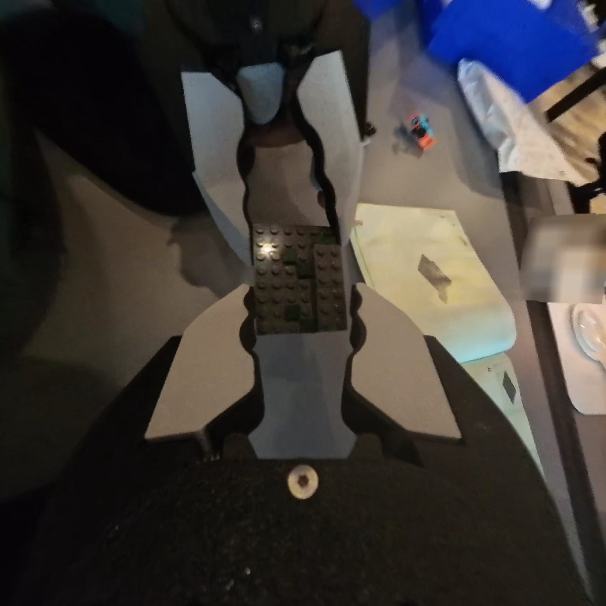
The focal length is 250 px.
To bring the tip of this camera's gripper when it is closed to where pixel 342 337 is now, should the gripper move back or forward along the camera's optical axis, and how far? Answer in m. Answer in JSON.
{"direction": "forward", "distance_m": 0.087}

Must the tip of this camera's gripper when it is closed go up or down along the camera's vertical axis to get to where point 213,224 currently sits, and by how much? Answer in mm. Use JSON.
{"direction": "up", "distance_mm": 58}

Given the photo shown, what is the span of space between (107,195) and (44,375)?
13.0 cm

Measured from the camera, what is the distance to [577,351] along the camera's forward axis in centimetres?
35.7

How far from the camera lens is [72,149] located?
0.603 ft

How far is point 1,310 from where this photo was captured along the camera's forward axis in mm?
153

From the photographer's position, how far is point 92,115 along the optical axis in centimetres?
18.4

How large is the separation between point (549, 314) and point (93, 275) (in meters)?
0.52

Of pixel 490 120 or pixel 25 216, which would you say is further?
pixel 490 120

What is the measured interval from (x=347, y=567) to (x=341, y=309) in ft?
0.35

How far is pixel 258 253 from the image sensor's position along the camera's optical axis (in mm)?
145

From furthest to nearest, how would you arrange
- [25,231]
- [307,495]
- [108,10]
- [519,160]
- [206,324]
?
[519,160]
[108,10]
[25,231]
[206,324]
[307,495]

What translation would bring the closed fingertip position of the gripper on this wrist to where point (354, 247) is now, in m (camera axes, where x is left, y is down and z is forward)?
(-0.052, -0.047, 0.112)

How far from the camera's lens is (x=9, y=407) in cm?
14.4

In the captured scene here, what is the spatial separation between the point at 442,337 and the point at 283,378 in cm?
15.9

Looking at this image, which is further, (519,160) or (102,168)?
(519,160)

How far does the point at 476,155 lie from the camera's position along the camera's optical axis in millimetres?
397

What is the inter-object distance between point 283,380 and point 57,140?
0.24 meters

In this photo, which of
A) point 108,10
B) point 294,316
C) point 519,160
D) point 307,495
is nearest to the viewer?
point 307,495

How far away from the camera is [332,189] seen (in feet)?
0.46

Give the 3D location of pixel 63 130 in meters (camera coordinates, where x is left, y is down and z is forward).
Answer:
(0.170, -0.123, 0.180)

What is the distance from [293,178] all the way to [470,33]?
1.380ft

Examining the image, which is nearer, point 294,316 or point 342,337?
point 294,316

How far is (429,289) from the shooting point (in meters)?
0.27

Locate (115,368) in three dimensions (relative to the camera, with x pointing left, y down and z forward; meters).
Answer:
(0.122, 0.043, 0.166)

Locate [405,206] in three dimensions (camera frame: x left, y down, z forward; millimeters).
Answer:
(-124, -117, 308)

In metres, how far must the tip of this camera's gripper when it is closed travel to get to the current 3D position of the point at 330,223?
0.04
